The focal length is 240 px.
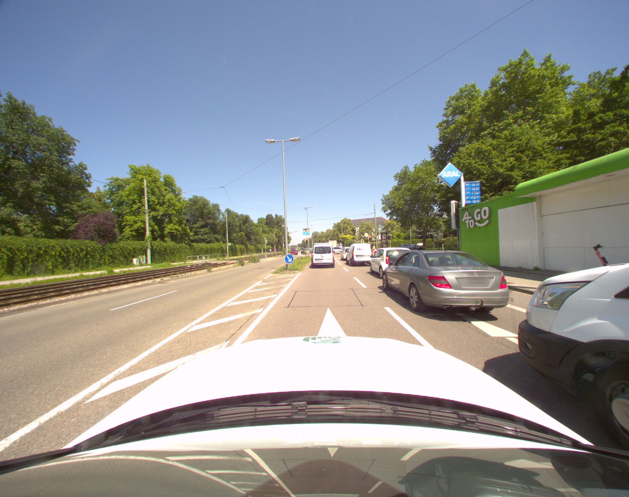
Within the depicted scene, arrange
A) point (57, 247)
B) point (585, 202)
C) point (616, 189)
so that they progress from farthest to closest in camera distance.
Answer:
1. point (57, 247)
2. point (585, 202)
3. point (616, 189)

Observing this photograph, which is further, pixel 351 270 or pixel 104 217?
pixel 104 217

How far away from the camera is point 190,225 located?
58058 mm

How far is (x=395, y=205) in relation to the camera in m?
49.7

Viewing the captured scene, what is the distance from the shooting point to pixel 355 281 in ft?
34.3

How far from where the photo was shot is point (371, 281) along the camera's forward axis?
1024 cm

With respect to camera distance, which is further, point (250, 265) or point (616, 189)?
point (250, 265)

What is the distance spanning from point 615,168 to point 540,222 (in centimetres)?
396

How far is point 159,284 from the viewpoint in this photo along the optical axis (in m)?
12.4

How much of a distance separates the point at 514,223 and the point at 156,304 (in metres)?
15.7

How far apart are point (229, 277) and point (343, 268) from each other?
7550 mm

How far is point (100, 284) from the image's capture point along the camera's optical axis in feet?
42.6

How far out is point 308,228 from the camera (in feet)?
136

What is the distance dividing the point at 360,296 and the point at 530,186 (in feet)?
29.2

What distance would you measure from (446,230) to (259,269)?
916 inches

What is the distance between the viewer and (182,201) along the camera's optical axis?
120 feet

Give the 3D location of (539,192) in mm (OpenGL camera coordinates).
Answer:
(9046, 2230, -9670)

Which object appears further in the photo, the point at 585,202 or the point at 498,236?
the point at 498,236

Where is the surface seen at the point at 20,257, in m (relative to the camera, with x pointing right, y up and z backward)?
(-21.13, -0.73, -16.68)

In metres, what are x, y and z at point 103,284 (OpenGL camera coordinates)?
(-11.97, -2.07, -13.10)

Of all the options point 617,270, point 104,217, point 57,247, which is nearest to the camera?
point 617,270

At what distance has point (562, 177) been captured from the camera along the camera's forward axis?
8515 millimetres

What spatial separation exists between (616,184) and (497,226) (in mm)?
5240
